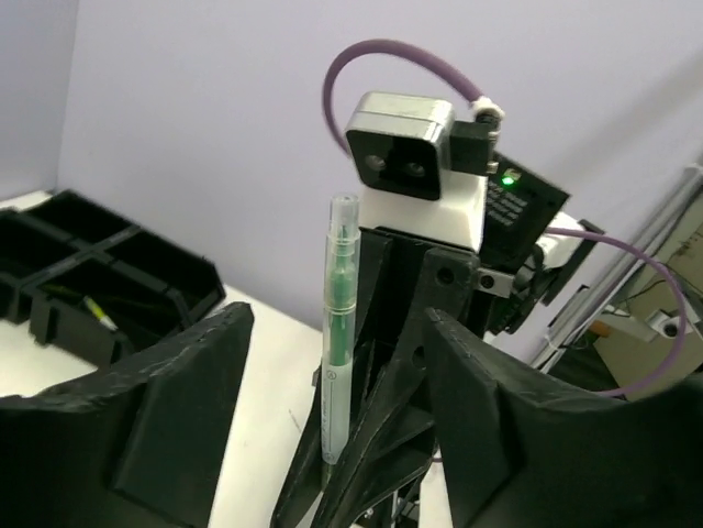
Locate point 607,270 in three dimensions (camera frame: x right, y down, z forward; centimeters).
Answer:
(44.3, 0.4, 73.9)

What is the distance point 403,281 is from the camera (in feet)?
0.651

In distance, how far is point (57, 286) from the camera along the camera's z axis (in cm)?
58.6

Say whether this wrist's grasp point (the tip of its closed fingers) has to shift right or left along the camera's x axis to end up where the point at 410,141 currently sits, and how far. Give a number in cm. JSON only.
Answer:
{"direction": "right", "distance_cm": 2.9}

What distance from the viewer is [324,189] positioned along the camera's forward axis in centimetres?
76.9

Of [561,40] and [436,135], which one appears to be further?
[561,40]

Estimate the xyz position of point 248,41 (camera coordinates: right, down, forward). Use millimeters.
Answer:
(-166, -365, 689)

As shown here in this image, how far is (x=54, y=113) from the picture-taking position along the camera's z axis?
770 millimetres

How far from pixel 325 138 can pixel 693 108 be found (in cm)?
55.3

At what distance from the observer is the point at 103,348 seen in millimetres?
534

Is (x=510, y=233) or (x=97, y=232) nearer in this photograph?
(x=510, y=233)

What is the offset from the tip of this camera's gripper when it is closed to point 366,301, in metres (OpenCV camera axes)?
(0.012, -0.002, 0.037)

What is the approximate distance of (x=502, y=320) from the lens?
0.313 metres

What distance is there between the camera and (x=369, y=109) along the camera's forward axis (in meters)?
0.177

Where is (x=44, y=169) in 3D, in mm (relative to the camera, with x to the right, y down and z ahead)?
(-584, -186, 811)

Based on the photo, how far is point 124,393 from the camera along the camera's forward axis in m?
0.073

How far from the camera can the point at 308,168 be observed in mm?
758

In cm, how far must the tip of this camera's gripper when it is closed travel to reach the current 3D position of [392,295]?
5.9

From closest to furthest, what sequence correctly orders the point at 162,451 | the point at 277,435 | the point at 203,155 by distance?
the point at 162,451, the point at 277,435, the point at 203,155

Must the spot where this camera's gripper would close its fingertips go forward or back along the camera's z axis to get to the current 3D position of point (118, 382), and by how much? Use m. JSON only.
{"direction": "back", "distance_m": 0.069}

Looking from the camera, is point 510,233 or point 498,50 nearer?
point 510,233

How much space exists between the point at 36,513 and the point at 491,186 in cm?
23.5

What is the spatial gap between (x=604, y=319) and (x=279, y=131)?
69.8cm

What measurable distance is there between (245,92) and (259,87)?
27mm

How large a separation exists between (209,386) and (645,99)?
750mm

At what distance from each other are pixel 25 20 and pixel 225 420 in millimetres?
798

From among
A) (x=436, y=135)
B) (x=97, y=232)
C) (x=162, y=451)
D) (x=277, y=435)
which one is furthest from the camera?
(x=97, y=232)
